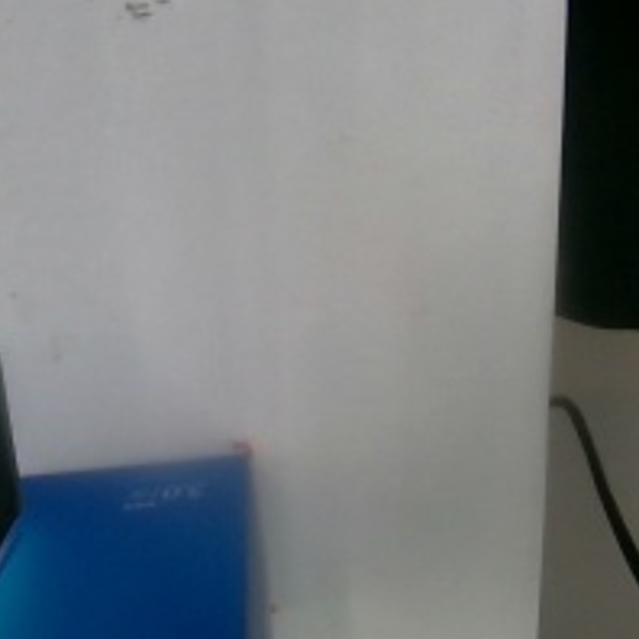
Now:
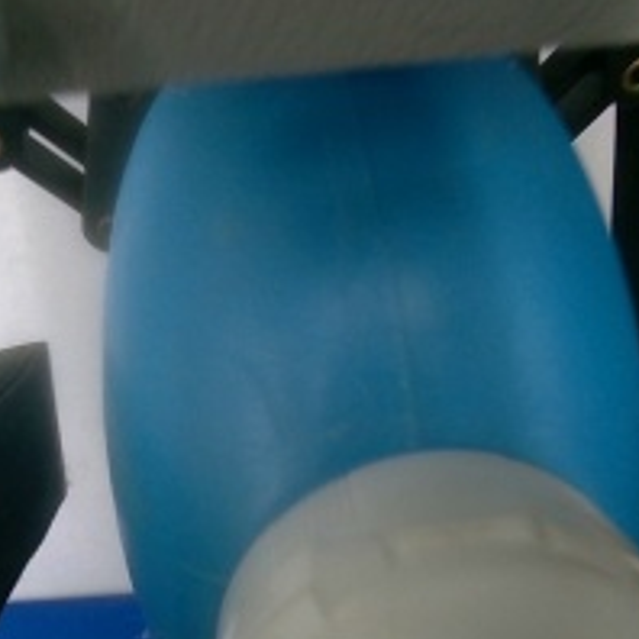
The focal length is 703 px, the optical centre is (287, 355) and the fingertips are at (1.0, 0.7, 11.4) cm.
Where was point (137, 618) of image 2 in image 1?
[134, 482]
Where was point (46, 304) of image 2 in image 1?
[36, 178]
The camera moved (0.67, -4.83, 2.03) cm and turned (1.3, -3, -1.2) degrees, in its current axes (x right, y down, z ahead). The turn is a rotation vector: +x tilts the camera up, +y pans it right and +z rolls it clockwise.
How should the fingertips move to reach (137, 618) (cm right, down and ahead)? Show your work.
Match in image 1: (134, 482)
Lens distortion: small
Corrected for the turn = (134, 482) rotated by (-1.3, 3, 1.2) degrees = (169, 494)
Parallax in y = 494 - 618 = -124 px
Pixels from centre = 494 - 355 = 139 px
Depth = (focal length * move down - pixels from centre * move ahead) / parallax = (703 * (-4.83) - 139 * 2.03) / (-124) = (-3395.49 - 282.17) / (-124) = -3677.66 / (-124) = 29.7 cm
Right of the camera = (x - centre x) * depth / focal length = (137 - 287) * 29.7 / 703 = -6.3 cm
Down from the camera = (y - centre y) * depth / focal length = (618 - 355) * 29.7 / 703 = 11.1 cm
Offset = (right, down, depth) - fingertips = (-6.3, 11.1, 29.7) - (1.0, 0.7, 11.4) = (-7.3, 10.4, 18.3) cm
Between the fingers? no
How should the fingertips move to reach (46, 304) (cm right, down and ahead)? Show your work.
Match in image 1: (36, 178)
Lens distortion: small
Corrected for the turn = (36, 178) rotated by (-1.3, 3, 1.2) degrees = (81, 193)
Parallax in y = 193 - 304 = -111 px
Pixels from centre = 193 - 355 = -162 px
Depth = (focal length * move down - pixels from centre * move ahead) / parallax = (703 * (-4.83) - (-162) * 2.03) / (-111) = (-3395.49 - (-328.86)) / (-111) = -3066.63 / (-111) = 27.6 cm
Right of the camera = (x - centre x) * depth / focal length = (46 - 287) * 27.6 / 703 = -9.5 cm
Down from the camera = (y - centre y) * depth / focal length = (304 - 355) * 27.6 / 703 = -2.0 cm
Offset = (right, down, depth) - fingertips = (-9.5, -2.0, 27.6) - (1.0, 0.7, 11.4) = (-10.5, -2.7, 16.2) cm
Between the fingers? no
